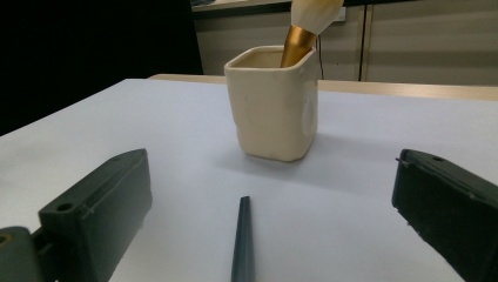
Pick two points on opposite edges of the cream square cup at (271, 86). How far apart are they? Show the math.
Real span ≈ 13.1 cm
Edge pixels: (271, 46), (271, 159)
Span in pixels = 159 − 46 = 113 px
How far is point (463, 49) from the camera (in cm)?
117.7
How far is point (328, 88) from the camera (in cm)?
48.6
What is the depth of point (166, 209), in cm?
25.4
